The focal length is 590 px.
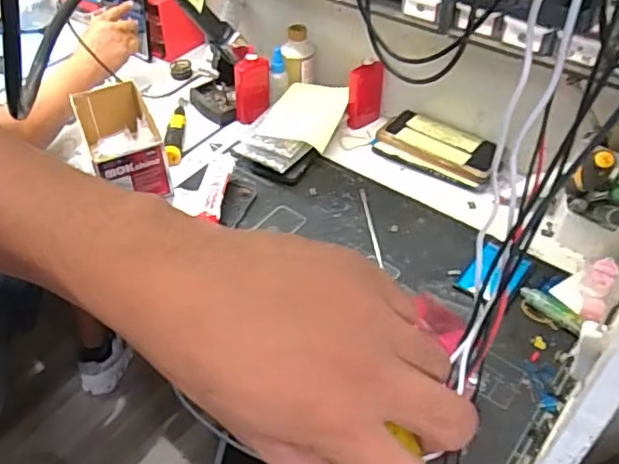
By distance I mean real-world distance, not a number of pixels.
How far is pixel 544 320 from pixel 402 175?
28.2cm

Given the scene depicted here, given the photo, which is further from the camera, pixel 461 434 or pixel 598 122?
pixel 598 122

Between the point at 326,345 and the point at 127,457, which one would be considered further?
the point at 127,457

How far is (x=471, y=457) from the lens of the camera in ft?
1.894

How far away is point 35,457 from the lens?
1.342 m

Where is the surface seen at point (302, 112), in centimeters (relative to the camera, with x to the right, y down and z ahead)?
(-1.1, -18.5, 91.0)

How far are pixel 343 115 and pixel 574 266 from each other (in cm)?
37.3

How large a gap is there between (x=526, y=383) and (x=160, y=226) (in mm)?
512

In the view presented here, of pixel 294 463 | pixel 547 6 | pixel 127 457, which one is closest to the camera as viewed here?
pixel 294 463

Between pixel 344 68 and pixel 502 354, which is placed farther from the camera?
pixel 344 68

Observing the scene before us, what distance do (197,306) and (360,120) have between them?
74.0 centimetres

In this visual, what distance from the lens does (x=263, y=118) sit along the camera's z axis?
88.4cm

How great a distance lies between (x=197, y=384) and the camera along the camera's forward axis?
0.227 m

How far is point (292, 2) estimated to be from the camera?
0.909 meters

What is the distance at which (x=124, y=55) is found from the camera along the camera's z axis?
950 millimetres

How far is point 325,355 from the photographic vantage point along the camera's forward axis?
0.220 metres

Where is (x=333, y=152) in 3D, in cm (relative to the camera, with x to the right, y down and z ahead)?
(3.5, -12.1, 90.0)

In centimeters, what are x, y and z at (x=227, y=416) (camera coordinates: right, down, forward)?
(-3.2, 7.1, 23.0)

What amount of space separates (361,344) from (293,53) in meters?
0.778

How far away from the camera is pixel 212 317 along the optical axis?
22.3cm

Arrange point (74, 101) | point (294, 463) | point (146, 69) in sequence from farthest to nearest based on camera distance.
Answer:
1. point (146, 69)
2. point (74, 101)
3. point (294, 463)

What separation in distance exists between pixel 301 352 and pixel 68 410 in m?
1.414

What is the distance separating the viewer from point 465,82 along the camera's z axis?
816mm
